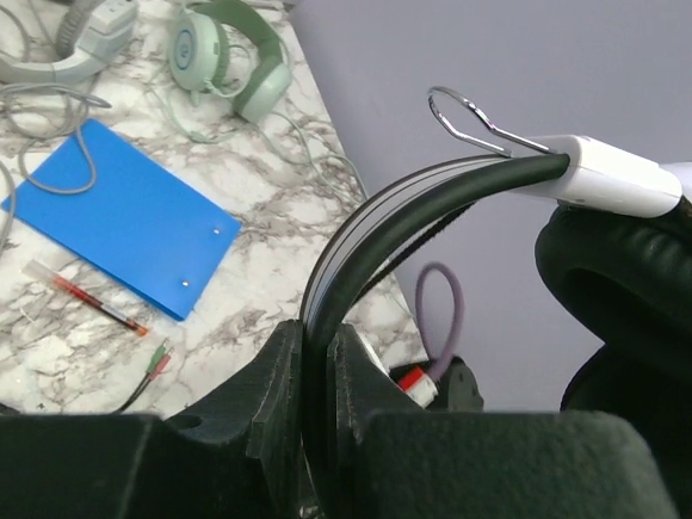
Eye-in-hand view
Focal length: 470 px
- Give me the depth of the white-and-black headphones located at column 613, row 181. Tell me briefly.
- It's about 12.8cm away.
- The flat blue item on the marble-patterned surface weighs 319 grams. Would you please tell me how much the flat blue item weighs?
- The flat blue item weighs 319 grams.
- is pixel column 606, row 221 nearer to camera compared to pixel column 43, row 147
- Yes
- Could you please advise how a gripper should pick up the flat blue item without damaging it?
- Grip an edge gently and avoid bending it
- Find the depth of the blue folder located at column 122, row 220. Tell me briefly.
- About 55.7cm from the camera.
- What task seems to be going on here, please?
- Picking up or moving headphones
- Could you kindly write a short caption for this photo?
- A gripper holds a dark headband above a marble-patterned surface with other headphones on it.
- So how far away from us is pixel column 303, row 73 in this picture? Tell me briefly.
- 87.0cm from the camera.
